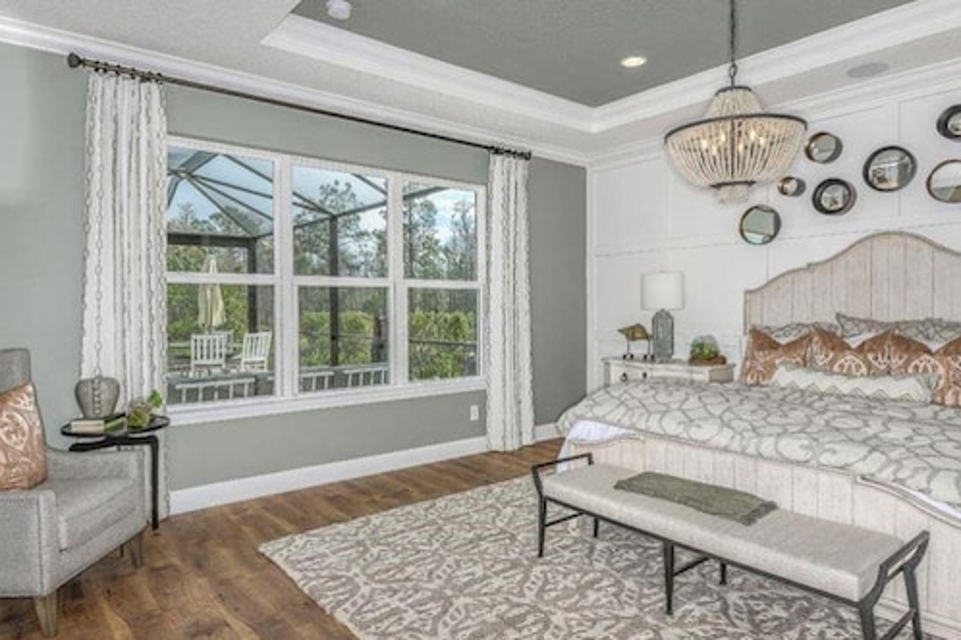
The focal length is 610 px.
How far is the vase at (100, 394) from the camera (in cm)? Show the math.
Edges: (74, 394), (120, 394)
Actual span ≈ 25.5 cm
Apparent span = 120 - 74 = 46 px
Depth = focal length * actual span / apparent span = 610 * 25.5 / 46 = 338.2 cm
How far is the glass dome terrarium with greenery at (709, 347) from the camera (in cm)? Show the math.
Edges: (688, 357), (726, 357)
Actual span ≈ 32.4 cm
Apparent span = 726 - 688 = 38 px
Depth = focal length * actual span / apparent span = 610 * 32.4 / 38 = 520.1 cm
